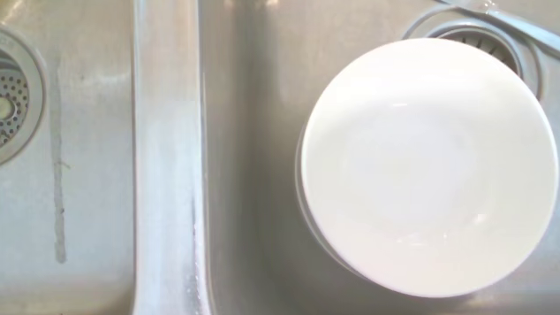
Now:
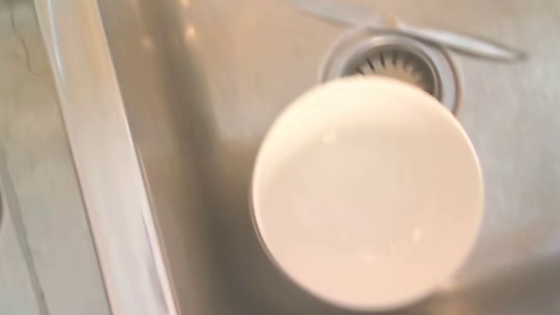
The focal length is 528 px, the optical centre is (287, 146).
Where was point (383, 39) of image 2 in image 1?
[470, 23]
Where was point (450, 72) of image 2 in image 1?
[535, 73]
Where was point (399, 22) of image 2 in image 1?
[491, 9]
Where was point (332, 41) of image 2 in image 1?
[416, 13]
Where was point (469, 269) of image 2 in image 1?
[513, 286]
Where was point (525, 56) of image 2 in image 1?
out of view
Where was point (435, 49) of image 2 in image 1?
[522, 46]
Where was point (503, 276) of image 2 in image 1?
[549, 302]
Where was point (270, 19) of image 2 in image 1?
out of view
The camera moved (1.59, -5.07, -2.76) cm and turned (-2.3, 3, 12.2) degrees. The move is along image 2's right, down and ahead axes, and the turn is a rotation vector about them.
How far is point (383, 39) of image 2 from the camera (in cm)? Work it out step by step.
Same point in image 1: (470, 23)
Lens distortion: small
Corrected for the turn = (470, 23) rotated by (2.3, -3, -12.2) degrees = (410, -30)
Shift in y = -30 − 39 = -69 px
Pixels from centre = -30 − 146 = -176 px
Depth = (focal length × move down − pixels from centre × move ahead) ÷ shift = (528 × (-5.07) − (-176) × (-2.76)) ÷ (-69) = (-2676.96 − 485.76) ÷ (-69) = -3162.72 ÷ (-69) = 45.8 cm
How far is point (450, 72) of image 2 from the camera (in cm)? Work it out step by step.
Same point in image 1: (535, 73)
Lens distortion: small
Corrected for the turn = (535, 73) rotated by (2.3, -3, -12.2) degrees = (481, 6)
Shift in y = 6 − 72 = -66 px
Pixels from centre = 6 − 146 = -140 px
Depth = (focal length × move down − pixels from centre × move ahead) ÷ shift = (528 × (-5.07) − (-140) × (-2.76)) ÷ (-66) = (-2676.96 − 386.4) ÷ (-66) = -3063.36 ÷ (-66) = 46.4 cm
